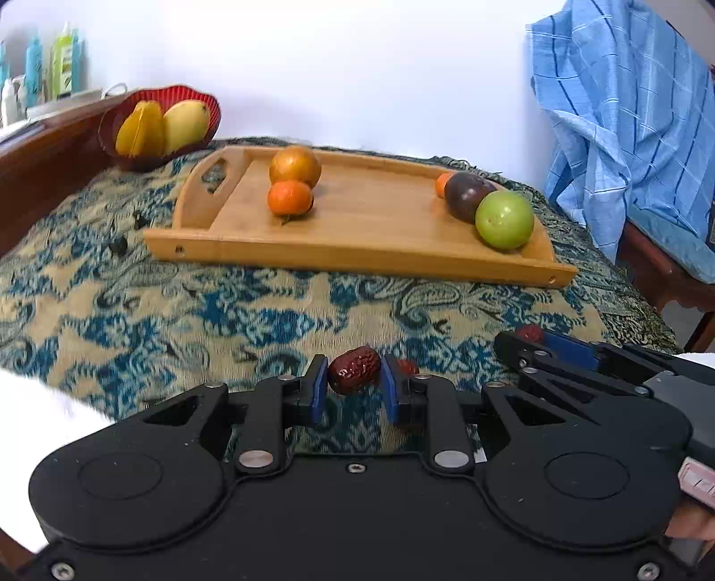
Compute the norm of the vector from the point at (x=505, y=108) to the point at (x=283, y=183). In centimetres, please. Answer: roughly 63.7 centimetres
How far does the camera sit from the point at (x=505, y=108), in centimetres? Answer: roughly 64.4 centimetres
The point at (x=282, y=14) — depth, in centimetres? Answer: roughly 50.7 centimetres
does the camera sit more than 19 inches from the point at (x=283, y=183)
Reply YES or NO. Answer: NO
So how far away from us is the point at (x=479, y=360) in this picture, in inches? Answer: roughly 8.1 inches
